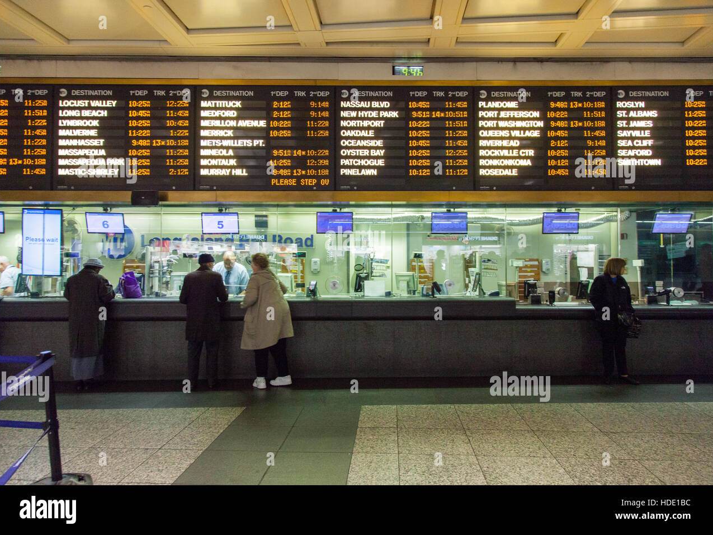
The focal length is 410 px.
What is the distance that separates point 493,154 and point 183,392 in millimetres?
5072

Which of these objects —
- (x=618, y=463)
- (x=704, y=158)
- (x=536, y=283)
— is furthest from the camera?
(x=536, y=283)

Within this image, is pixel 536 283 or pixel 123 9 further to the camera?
pixel 536 283

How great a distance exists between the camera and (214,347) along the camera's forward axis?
5291mm

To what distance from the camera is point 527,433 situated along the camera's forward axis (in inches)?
150

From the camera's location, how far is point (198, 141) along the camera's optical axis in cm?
535

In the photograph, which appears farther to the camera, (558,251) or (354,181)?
(558,251)

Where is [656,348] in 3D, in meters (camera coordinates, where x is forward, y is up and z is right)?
(5.66, -1.14, 4.18)

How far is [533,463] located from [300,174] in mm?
4135

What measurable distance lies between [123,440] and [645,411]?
525 centimetres

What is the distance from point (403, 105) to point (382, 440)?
412cm

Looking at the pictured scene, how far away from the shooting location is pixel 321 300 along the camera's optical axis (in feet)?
18.6

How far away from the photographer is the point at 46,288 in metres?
6.42

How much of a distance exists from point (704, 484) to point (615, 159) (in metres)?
4.02

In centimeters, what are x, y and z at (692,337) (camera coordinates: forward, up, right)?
(565, -97, 468)

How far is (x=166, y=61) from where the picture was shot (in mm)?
5601

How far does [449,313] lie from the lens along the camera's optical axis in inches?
219

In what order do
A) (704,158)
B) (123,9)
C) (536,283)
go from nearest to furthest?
1. (123,9)
2. (704,158)
3. (536,283)

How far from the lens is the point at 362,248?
736cm

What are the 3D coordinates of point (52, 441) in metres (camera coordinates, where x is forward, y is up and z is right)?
(2.66, -1.14, -2.00)

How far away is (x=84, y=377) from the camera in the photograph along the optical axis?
5.17 metres

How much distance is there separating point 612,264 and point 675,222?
69.6 inches

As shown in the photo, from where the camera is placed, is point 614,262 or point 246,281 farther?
point 246,281
